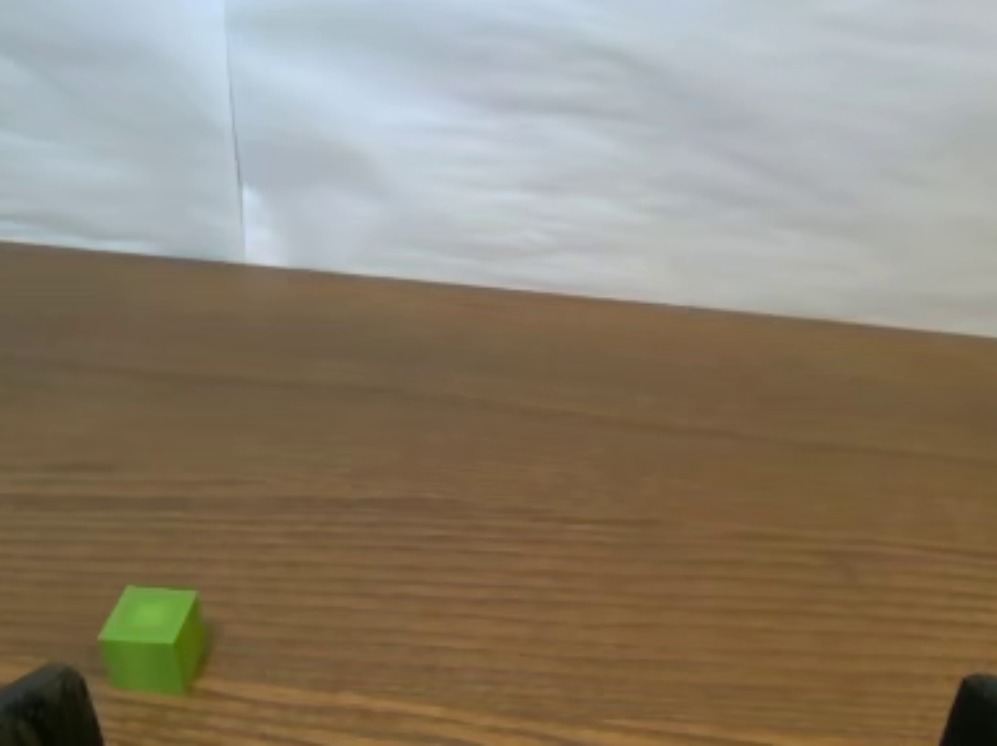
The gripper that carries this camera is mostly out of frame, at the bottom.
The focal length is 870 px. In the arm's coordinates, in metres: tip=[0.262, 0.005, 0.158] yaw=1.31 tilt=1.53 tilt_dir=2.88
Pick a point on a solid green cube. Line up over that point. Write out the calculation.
Solid green cube: at (154, 639)
Spot straight below the gripper: below the image
Error right in the image: about -0.118 m
Error up in the image: about 0.149 m
Image right, in the arm's axes = (cos(yaw), sin(yaw)) = (cos(1.31), sin(1.31)) = (0.258, 0.966)
Image up, in the arm's axes = (-sin(yaw), cos(yaw)) = (-0.966, 0.258)
Move = error right * image right + error up * image up = -0.118 * (0.258, 0.966) + 0.149 * (-0.966, 0.258) = (-0.174, -0.076) m
Target = tip + move = (0.262, 0.005) + (-0.174, -0.076) = (0.088, -0.071) m
Distance to move = sqrt((-0.174)^2 + (-0.076)^2) = 0.190 m
Lined up to begin with (within 0.02 m)? 0.190 >= 0.02, so no
